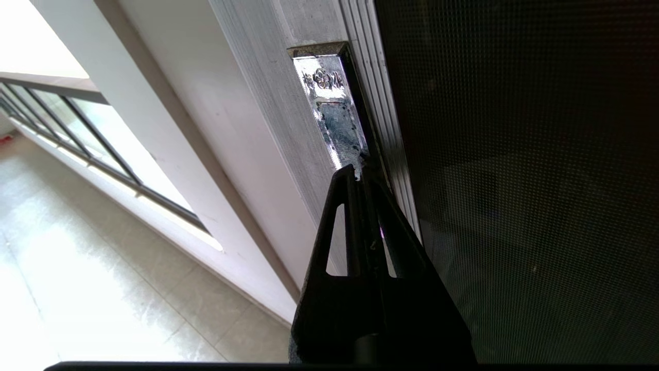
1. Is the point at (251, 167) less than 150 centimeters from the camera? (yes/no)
yes
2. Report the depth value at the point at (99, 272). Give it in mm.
About 2522 millimeters.
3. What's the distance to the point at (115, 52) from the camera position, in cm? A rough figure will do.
75 centimeters or so.
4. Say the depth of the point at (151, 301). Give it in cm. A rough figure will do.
214 centimeters or so.
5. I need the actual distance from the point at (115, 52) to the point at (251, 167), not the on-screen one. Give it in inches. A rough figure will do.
Looks like 16 inches.
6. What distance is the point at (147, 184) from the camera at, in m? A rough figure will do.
2.04 meters or so.
